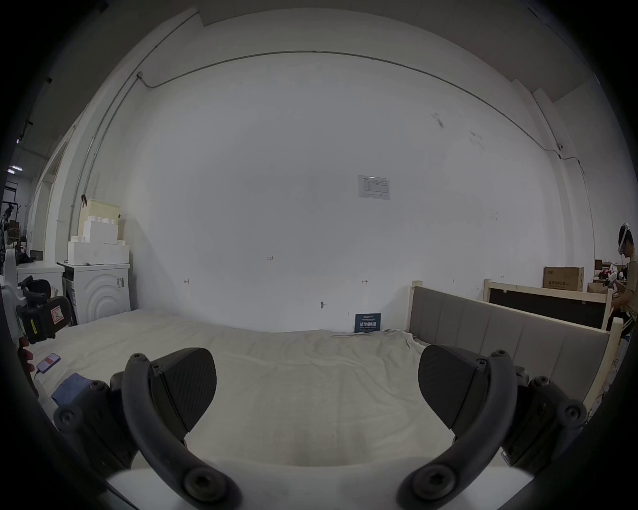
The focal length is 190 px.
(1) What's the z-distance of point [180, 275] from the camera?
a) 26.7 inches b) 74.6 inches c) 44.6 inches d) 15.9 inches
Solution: c
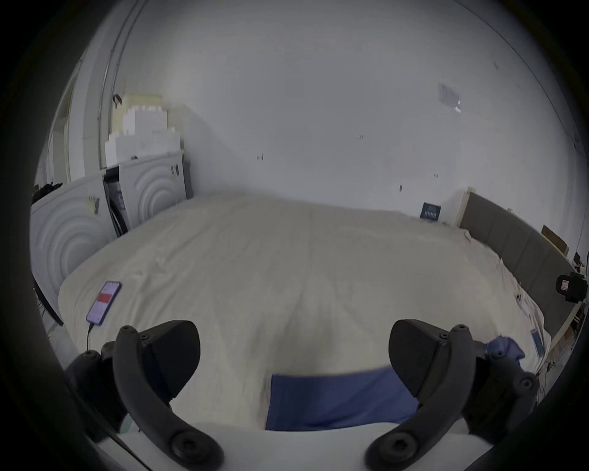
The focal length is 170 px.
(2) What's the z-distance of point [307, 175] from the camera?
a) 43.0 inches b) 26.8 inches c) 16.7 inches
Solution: a
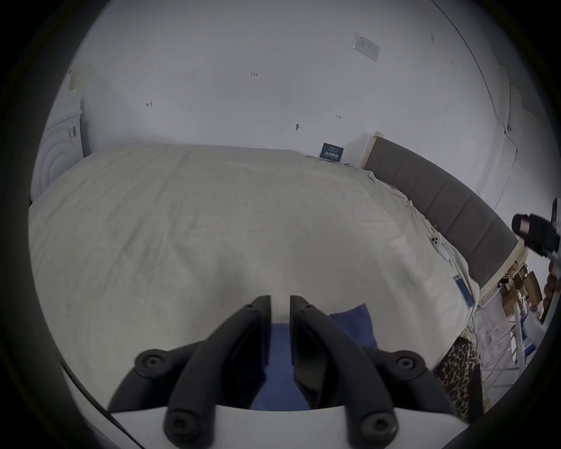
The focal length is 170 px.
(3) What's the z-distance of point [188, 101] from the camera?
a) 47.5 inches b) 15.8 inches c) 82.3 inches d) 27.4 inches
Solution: d
